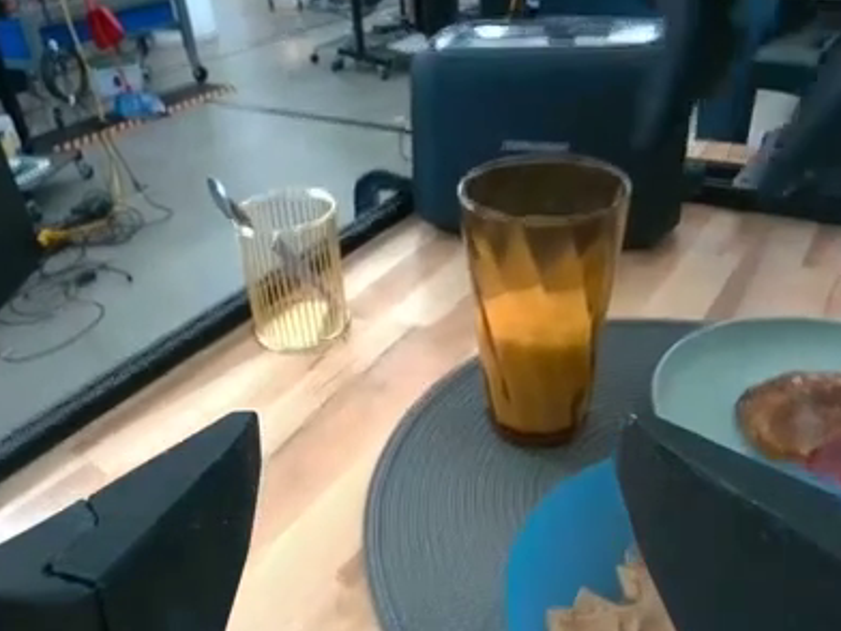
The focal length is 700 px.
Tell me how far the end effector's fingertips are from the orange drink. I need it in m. ~0.27 m.
